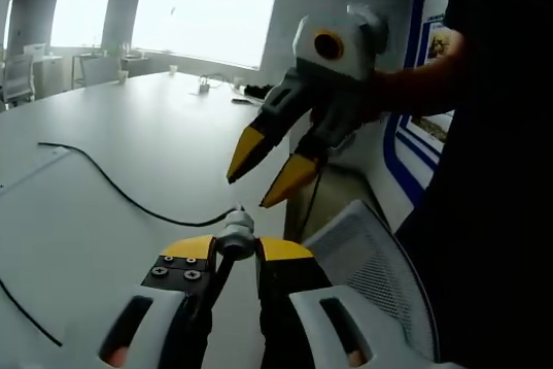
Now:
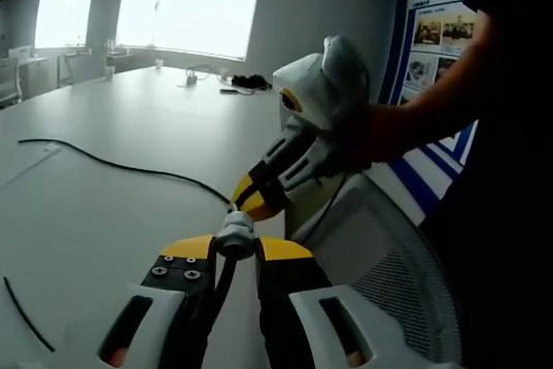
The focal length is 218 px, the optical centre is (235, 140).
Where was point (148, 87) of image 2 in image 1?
[161, 93]
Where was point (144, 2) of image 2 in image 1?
[161, 7]
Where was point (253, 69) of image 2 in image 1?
[267, 79]
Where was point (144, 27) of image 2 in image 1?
[160, 31]
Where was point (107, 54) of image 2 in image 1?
[122, 56]
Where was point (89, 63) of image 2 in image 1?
[103, 65]
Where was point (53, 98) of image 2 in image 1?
[65, 100]
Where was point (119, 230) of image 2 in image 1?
[123, 238]
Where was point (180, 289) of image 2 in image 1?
on the gripper
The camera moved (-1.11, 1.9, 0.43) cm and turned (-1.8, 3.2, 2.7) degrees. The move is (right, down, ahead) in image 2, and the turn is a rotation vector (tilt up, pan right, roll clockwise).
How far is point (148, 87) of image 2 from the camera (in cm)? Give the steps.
Same point in image 1: (161, 93)
Lens distortion: too large to triangulate
Depth ≈ 116.6 cm
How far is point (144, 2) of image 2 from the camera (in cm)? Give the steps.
Same point in image 1: (161, 7)
Lens distortion: too large to triangulate
Depth ≈ 234.9 cm
